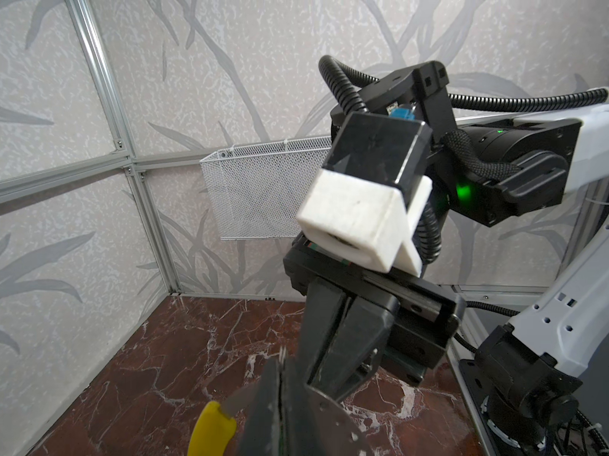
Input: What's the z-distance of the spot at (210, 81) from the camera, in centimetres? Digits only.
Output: 56
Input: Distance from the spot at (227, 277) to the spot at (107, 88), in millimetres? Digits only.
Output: 549
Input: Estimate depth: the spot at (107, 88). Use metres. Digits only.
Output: 0.56
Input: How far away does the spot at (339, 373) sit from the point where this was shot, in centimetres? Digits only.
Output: 13
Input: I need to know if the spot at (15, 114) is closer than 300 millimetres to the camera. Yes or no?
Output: No.
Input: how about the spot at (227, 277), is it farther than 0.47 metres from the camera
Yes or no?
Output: Yes.
